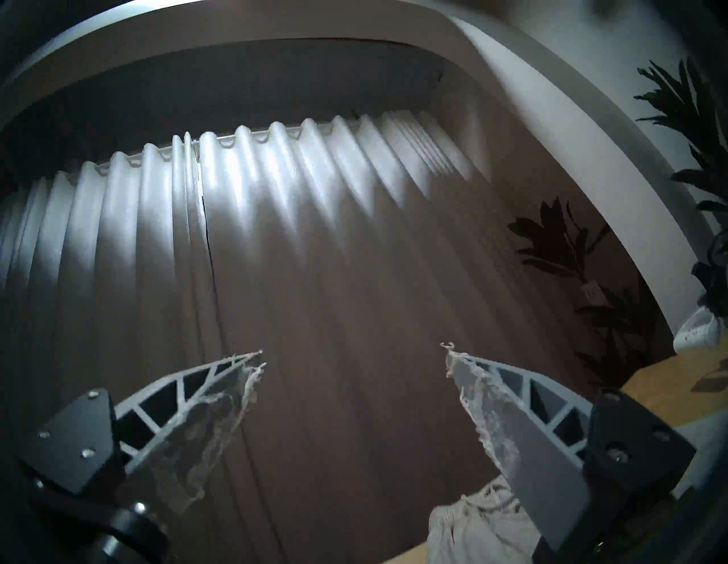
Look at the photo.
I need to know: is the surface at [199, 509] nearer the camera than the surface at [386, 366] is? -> yes
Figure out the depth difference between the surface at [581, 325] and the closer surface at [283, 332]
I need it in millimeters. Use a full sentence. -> From the viewpoint, the surface at [581, 325] is farther than the surface at [283, 332] by approximately 244 mm.
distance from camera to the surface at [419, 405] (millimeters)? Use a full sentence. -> The camera is separated from the surface at [419, 405] by 1097 mm.
